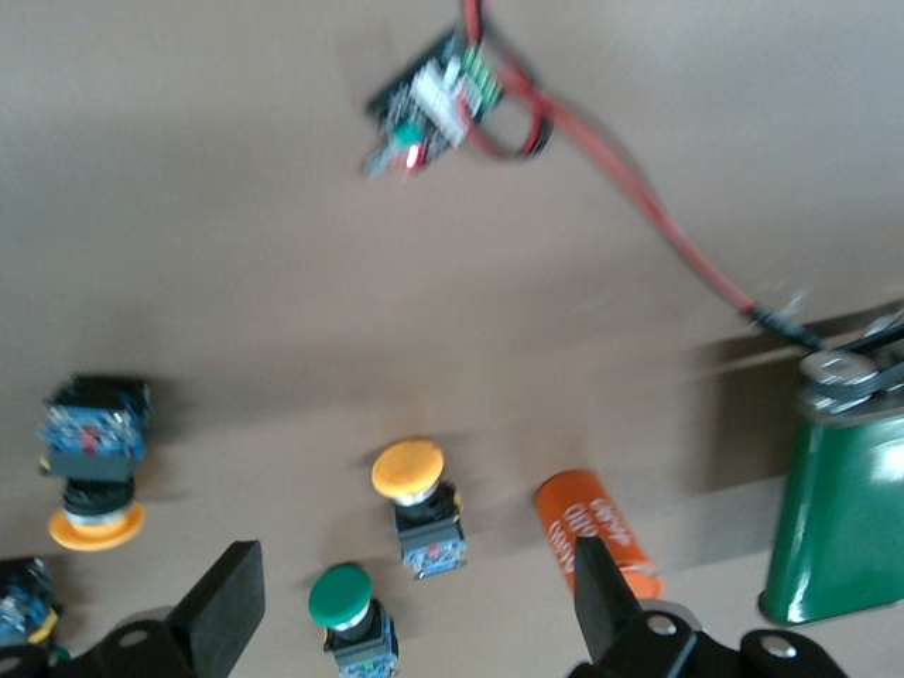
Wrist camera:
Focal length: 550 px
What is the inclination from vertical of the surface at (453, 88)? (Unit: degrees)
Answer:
approx. 87°
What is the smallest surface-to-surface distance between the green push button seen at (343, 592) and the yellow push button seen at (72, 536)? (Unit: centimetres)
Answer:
approx. 10.3 cm
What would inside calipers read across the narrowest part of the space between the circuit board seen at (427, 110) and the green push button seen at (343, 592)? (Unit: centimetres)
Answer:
approx. 23.1 cm
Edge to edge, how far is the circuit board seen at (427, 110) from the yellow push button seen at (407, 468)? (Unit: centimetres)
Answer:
approx. 14.2 cm
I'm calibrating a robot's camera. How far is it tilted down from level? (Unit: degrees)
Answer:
approx. 63°
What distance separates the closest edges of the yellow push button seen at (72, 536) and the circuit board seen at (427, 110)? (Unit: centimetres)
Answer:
approx. 20.7 cm
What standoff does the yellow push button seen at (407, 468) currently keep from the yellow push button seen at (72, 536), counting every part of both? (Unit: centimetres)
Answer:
approx. 11.8 cm
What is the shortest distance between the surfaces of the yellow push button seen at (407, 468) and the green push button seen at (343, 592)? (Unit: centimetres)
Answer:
approx. 7.6 cm
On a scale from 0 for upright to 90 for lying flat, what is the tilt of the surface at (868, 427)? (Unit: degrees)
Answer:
approx. 88°
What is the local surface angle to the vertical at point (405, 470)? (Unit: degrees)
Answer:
approx. 11°
